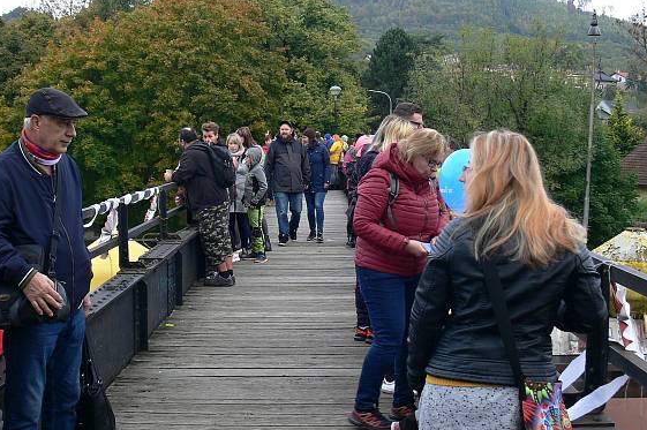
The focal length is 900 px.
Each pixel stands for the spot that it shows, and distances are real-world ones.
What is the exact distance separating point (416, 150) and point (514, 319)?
86.1 inches

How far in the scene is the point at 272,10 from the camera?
193ft

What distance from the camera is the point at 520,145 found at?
10.4ft

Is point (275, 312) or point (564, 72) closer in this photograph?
point (275, 312)

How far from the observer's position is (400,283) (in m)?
5.31

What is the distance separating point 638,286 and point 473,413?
1.28 meters

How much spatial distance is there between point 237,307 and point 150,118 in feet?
109

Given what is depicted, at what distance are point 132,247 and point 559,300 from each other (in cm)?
902

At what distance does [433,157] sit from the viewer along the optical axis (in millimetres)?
5123

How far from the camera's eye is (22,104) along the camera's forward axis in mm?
44233

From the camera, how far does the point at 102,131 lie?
1666 inches

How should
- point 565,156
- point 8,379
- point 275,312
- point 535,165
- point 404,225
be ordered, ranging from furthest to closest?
point 565,156
point 275,312
point 404,225
point 8,379
point 535,165

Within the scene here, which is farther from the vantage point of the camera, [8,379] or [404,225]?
[404,225]

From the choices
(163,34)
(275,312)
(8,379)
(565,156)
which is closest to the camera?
(8,379)

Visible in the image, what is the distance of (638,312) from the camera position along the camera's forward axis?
9134mm

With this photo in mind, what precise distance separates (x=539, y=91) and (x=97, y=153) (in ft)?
94.6

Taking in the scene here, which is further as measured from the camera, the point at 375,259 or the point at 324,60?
the point at 324,60

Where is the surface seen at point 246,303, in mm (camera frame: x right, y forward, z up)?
(-862, 10076, -990)

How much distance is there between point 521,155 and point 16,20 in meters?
59.9

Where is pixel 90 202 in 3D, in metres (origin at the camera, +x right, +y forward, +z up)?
(-12.41, 47.84, 0.68)

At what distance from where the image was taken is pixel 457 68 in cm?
5979

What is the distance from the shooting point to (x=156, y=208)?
1024cm

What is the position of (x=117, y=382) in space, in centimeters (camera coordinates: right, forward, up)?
(-156, 683, -127)
